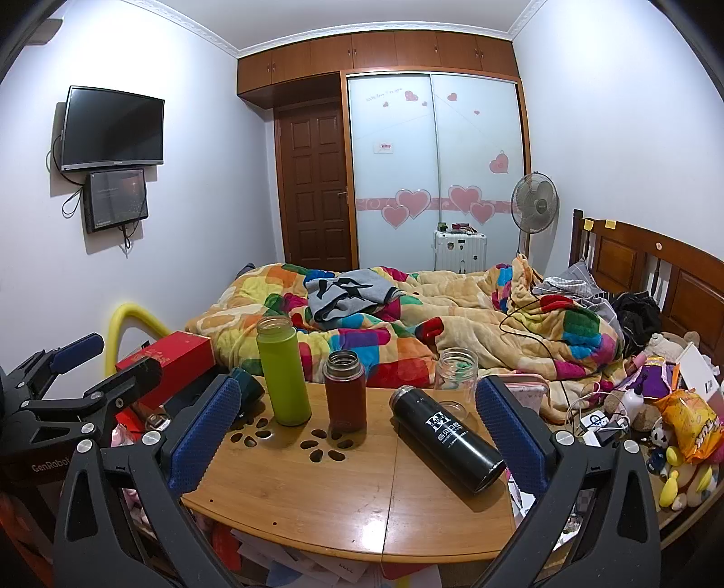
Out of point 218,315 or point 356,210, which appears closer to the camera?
point 218,315

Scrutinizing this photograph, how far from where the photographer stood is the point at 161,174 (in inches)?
51.56

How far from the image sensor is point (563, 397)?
58.2 centimetres

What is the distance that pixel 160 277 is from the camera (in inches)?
55.49

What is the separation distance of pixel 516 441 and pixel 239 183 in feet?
8.894

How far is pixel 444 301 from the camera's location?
41.56 inches

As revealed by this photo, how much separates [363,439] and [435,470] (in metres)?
0.125

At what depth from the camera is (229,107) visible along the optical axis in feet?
6.207

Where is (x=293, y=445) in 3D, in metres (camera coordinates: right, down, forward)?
(-0.097, 0.228, 0.389)

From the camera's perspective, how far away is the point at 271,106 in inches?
97.57

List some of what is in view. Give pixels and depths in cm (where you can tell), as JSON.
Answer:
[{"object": "clear jar", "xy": [457, 372]}, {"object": "black flask", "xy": [446, 438], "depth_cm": 32.2}]

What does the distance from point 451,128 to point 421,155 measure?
14.59 inches

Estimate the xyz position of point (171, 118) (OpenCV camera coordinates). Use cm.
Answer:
(-122.3, -121.1, 125.5)

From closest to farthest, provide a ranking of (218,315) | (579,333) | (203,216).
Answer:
(579,333), (218,315), (203,216)

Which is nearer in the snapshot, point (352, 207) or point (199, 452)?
point (199, 452)

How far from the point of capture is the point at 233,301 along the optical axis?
1082mm

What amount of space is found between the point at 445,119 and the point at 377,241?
1.250 metres

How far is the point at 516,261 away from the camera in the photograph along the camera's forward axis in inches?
39.89
